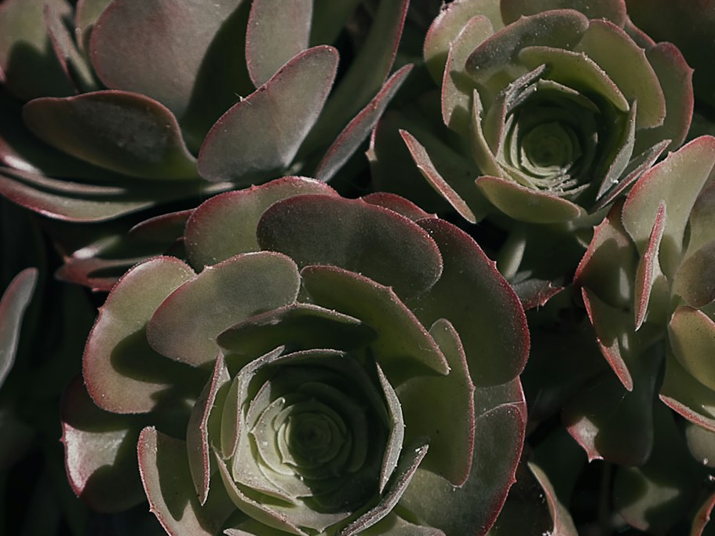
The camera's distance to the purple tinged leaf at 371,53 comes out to 57 cm.
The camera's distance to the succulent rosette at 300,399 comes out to 56 cm.
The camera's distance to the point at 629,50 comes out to 54 cm.
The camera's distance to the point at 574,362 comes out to 57 cm.
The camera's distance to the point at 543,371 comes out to 57 cm.
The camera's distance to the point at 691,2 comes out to 56 cm.
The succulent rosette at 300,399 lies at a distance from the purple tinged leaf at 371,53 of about 12 cm.
